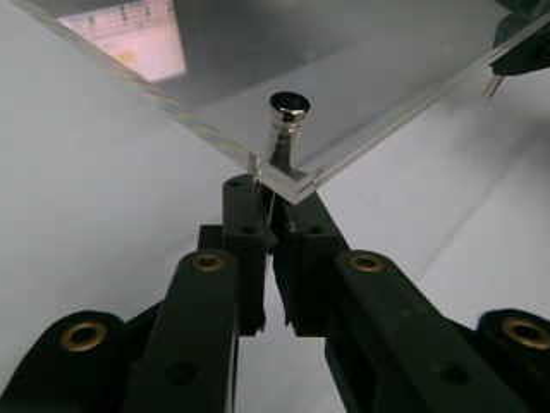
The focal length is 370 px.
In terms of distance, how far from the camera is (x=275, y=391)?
13.0 cm

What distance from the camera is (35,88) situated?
16.6 centimetres

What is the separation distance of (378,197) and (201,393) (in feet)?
0.571

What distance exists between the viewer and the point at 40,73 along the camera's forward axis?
0.565ft

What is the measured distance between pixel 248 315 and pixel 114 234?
0.291 ft

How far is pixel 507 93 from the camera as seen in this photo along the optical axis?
334mm

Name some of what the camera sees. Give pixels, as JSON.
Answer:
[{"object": "metal post", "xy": [287, 121]}]

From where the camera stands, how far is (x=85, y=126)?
165 mm

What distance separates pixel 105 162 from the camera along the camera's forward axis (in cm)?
15.8

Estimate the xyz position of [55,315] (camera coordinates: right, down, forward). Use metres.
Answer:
(-0.073, 0.037, 0.118)

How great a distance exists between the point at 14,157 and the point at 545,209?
0.984 ft

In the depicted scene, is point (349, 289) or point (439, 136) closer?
point (349, 289)

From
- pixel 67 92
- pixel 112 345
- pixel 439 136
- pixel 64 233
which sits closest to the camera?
pixel 112 345

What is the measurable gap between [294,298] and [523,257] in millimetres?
195

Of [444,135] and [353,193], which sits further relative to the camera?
[444,135]

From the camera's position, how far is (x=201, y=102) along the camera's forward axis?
0.535ft

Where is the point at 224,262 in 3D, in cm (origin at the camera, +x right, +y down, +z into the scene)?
(-0.9, 1.0, 6.7)

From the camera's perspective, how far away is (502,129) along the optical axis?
29.3cm
